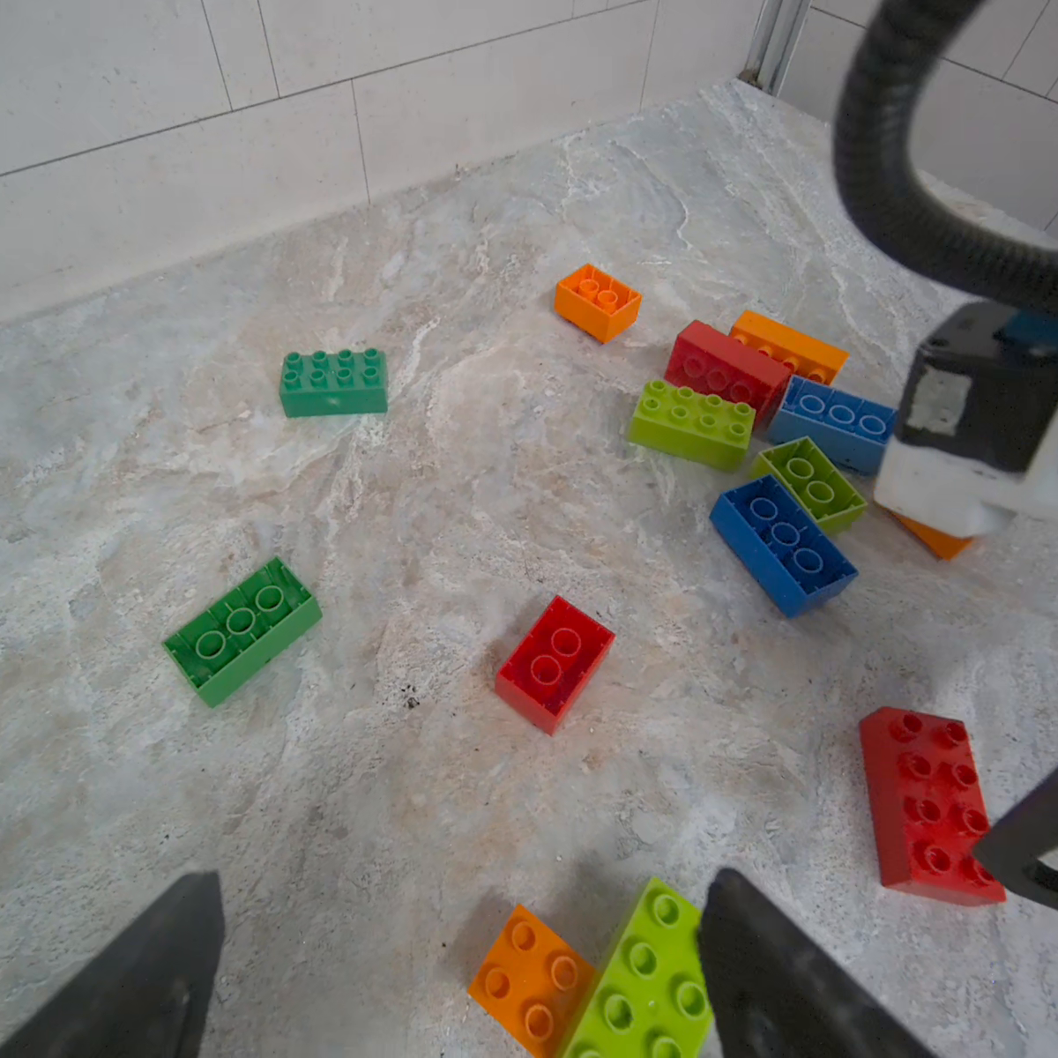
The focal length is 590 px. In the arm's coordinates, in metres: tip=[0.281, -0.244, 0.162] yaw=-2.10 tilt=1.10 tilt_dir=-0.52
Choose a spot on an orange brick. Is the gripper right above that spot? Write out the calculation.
Orange brick: pixel (525, 977)
Going straight down, the gripper lands at: (470, 959)
Error right in the picture ≈ 0.018 m
Error up in the picture ≈ -0.006 m
Picture right, in the arm's axes = (cos(yaw), sin(yaw)) = (cos(-2.10), sin(-2.10)) = (-0.505, -0.863)
Picture up, in the arm's axes = (-sin(yaw), cos(yaw)) = (0.863, -0.505)
Move = error right × picture right + error up × picture up = 0.018 × (-0.505, -0.863) + (-0.006) × (0.863, -0.505) = (-0.014, -0.013) m
New position = tip + move = (0.281, -0.244) + (-0.014, -0.013) = (0.267, -0.257) m
Length of the move = √((-0.014)² + (-0.013)²) = 0.019 m
Lined up (within 0.02 m)? 0.019 < 0.02, so yes
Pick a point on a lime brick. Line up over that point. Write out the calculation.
Lime brick: pixel (640, 979)
Going straight down, the gripper lands at: (470, 959)
Error right in the picture ≈ 0.053 m
Error up in the picture ≈ -0.007 m
Picture right, in the arm's axes = (cos(yaw), sin(yaw)) = (cos(-2.10), sin(-2.10)) = (-0.505, -0.863)
Picture up, in the arm's axes = (-sin(yaw), cos(yaw)) = (0.863, -0.505)
Move = error right × picture right + error up × picture up = 0.053 × (-0.505, -0.863) + (-0.007) × (0.863, -0.505) = (-0.033, -0.042) m
New position = tip + move = (0.281, -0.244) + (-0.033, -0.042) = (0.248, -0.286) m
Length of the move = √((-0.033)² + (-0.042)²) = 0.053 m
Lined up before moving (within 0.02 m)? 0.053 ≥ 0.02, so no
